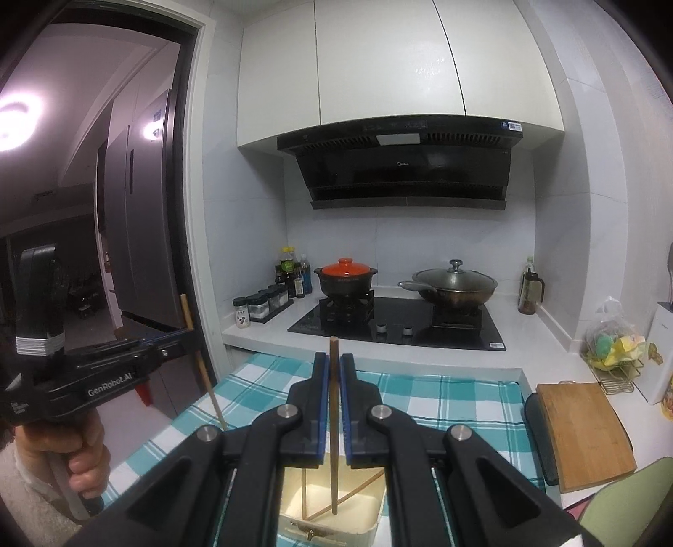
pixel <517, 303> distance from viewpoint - 98.7 centimetres
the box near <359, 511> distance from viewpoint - 30.4 centimetres
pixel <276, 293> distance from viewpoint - 108.8 centimetres
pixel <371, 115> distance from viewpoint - 69.4 centimetres
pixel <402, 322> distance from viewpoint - 90.8 centimetres
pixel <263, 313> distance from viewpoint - 100.1 centimetres
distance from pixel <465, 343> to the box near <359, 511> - 59.5 centimetres
